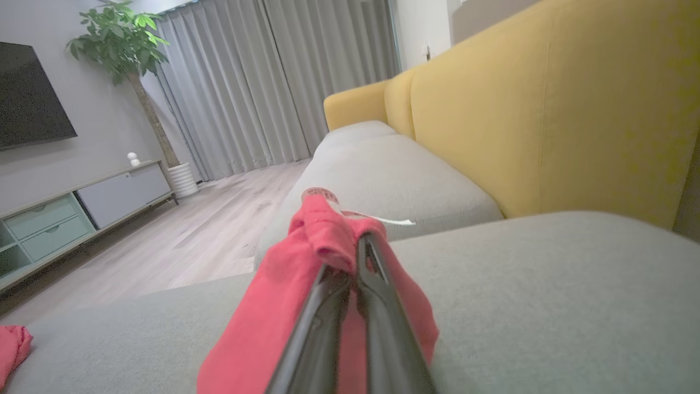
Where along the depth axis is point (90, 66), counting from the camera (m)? 2.42 m
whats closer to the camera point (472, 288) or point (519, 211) point (472, 288)
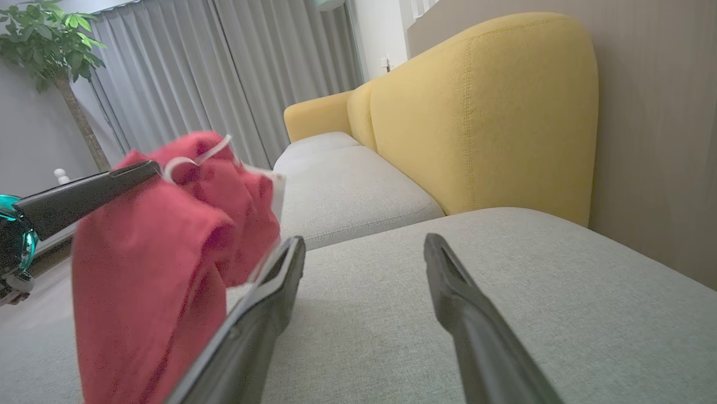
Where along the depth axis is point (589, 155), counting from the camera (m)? 0.61 m
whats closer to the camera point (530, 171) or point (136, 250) point (136, 250)
